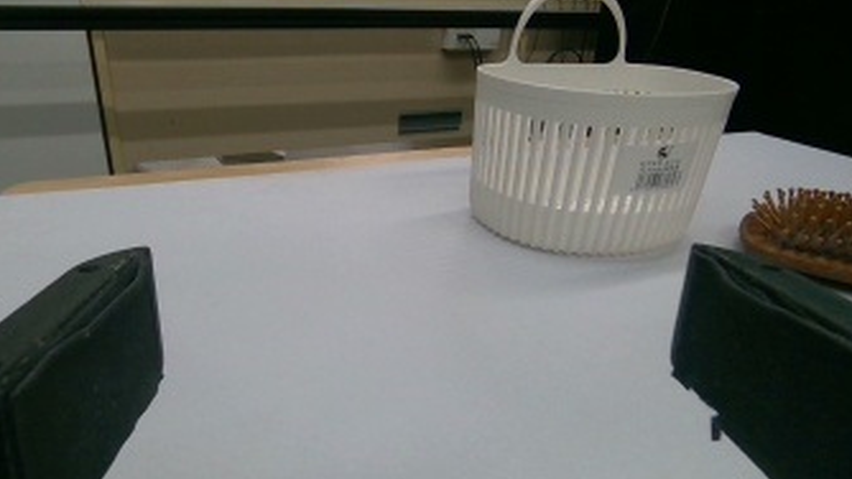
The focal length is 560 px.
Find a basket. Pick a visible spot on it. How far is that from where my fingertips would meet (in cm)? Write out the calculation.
Where the fingertips would meet: pixel (402, 270), depth ~ 11.4 cm
Basket: pixel (595, 133), depth ~ 30.4 cm
Ahead = object depth - fingertip depth = 30.4 - 11.4 = 19.0 cm
Right of the fingertips ~ 12.3 cm
Down from the fingertips ~ -6.3 cm
Straight-line distance = sqrt(ahead**2 + right**2 + down**2) = sqrt(19.0**2 + 12.3**2 + (-6.3)**2) = 23.5 cm
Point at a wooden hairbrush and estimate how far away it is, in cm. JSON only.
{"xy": [817, 230], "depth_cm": 32.8}
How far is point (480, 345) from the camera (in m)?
0.258
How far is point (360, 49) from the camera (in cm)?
151.1
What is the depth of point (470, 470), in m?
0.191
